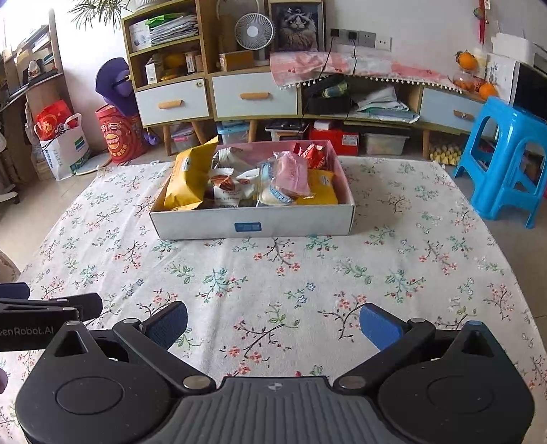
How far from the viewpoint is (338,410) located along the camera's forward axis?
43mm

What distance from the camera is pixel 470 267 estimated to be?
0.27 m

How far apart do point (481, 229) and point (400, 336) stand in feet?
1.19

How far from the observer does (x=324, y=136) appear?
1146 millimetres

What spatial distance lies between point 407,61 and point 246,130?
36.38 inches

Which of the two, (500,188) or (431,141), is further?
(431,141)

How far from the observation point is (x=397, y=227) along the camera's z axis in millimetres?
333

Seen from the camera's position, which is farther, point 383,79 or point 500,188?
point 383,79

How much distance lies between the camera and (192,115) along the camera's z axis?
1.12m

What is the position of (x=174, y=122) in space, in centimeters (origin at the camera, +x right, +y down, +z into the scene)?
(-47.2, -48.5, 115.2)

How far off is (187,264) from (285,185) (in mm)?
148

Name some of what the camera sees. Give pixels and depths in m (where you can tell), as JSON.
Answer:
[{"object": "fan", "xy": [253, 30], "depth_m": 0.954}, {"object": "blue plastic stool", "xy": [507, 160]}, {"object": "floral tablecloth", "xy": [275, 274], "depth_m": 0.282}, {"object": "shallow white cardboard box", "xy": [253, 223], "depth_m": 0.313}, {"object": "pink pack", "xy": [293, 175], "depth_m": 0.302}, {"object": "nut pack", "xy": [224, 185], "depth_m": 0.318}]

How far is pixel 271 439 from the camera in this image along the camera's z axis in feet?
0.12

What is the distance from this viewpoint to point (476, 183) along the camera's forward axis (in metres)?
0.84

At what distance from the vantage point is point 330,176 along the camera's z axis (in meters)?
0.38

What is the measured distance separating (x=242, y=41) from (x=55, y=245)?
1099mm

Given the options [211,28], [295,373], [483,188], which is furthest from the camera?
[211,28]

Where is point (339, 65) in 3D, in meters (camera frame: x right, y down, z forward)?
(0.270, -0.656, 0.945)
